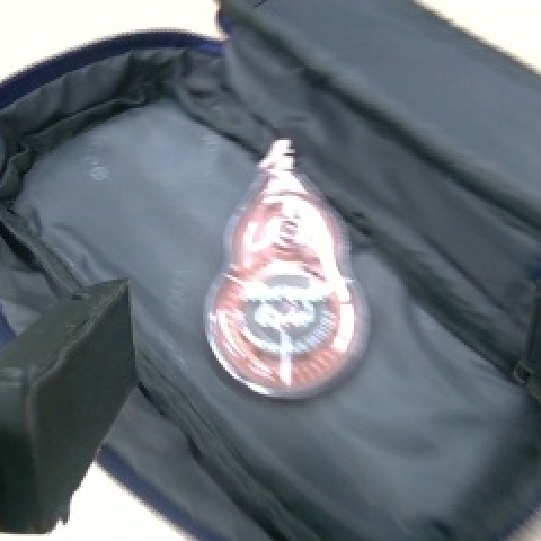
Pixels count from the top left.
Question: gripper aperture needed for the shiny red teardrop-shaped packet in metres? Just the number.
Answer: 0.051

Question: camera to the open dark fabric zip case distance pls
Give it in metres. Just the number.
Answer: 0.160

Question: Tell me the distance from the viewpoint to the shiny red teardrop-shaped packet. Give it in metres. Just the number.
Answer: 0.173

